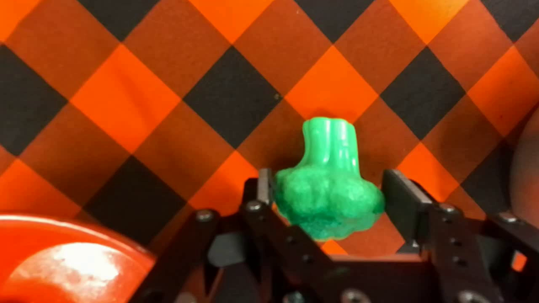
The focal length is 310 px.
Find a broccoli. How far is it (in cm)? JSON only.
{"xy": [331, 179], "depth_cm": 14.3}
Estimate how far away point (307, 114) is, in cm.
17.8
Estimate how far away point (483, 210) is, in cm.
20.2
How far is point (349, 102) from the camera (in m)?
0.180
